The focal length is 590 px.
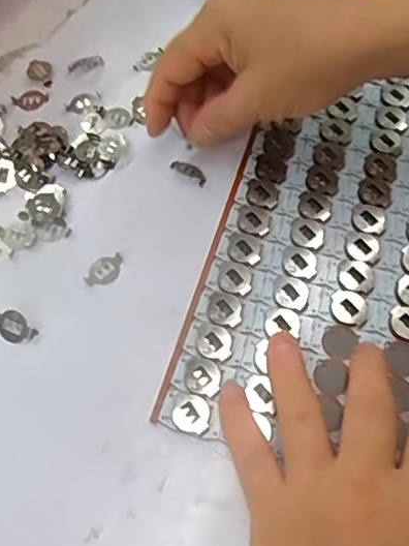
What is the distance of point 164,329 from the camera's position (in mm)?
308

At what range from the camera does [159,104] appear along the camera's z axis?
1.039 feet

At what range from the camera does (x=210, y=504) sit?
0.267m

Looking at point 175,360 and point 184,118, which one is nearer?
point 175,360

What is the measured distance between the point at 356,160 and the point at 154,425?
0.187 metres

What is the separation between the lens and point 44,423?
29.0cm

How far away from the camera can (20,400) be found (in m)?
0.295

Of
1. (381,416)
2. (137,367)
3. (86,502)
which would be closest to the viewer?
(381,416)

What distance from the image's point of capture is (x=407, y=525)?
0.204 m

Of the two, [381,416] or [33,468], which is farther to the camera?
[33,468]

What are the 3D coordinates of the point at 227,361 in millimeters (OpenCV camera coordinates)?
(12, 44, 291)

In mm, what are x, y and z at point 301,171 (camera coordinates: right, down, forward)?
(56, -59, 338)

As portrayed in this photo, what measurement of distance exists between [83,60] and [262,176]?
0.152m

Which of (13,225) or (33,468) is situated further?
(13,225)

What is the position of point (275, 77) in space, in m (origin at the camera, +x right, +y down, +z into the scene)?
(0.034, -0.095, 0.283)

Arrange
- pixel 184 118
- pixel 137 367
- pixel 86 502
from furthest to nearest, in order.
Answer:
1. pixel 184 118
2. pixel 137 367
3. pixel 86 502

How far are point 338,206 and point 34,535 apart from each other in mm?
223

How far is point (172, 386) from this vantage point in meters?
0.289

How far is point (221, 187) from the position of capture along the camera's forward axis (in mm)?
339

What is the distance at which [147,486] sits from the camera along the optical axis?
27.2cm

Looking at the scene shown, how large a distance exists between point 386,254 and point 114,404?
161mm

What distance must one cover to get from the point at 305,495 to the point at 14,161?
0.250 meters

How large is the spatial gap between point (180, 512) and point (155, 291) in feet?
0.363
